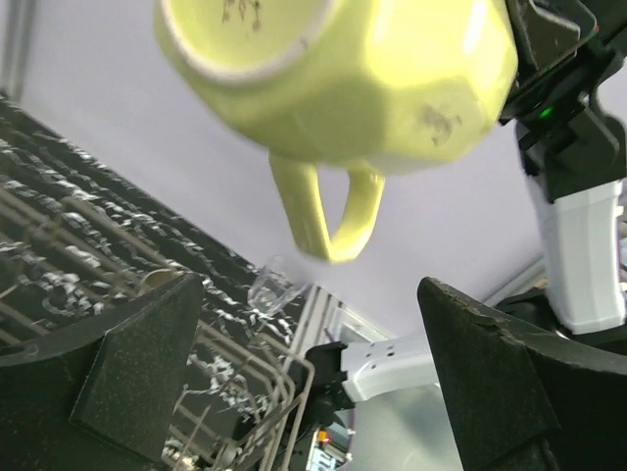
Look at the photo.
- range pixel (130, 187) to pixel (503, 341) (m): 0.776
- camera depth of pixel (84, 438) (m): 0.076
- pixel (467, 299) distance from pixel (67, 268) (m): 0.594
